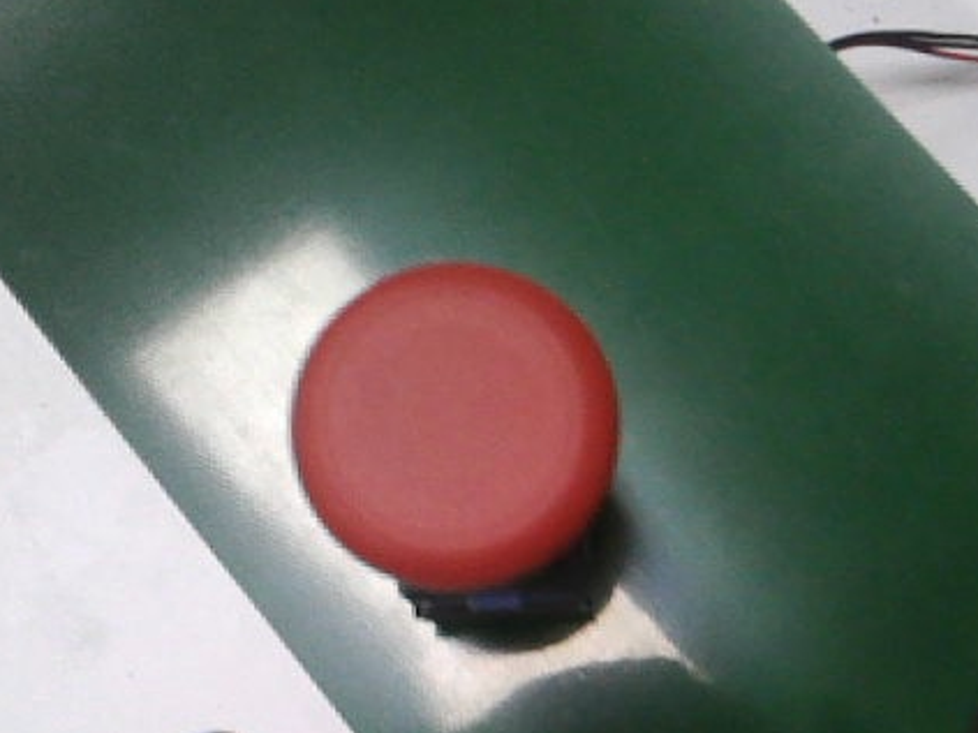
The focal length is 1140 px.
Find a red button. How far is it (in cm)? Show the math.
Pixel: (454, 412)
Edges: (456, 264), (456, 590)
Apparent size = 590 - 264 = 326 px
True size: about 3.7 cm
Depth = focal length * true size / apparent size = 1140 * 3.7 / 326 = 12.9 cm
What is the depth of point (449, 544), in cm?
12.4
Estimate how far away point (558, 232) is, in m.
0.212
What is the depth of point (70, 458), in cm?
27.9
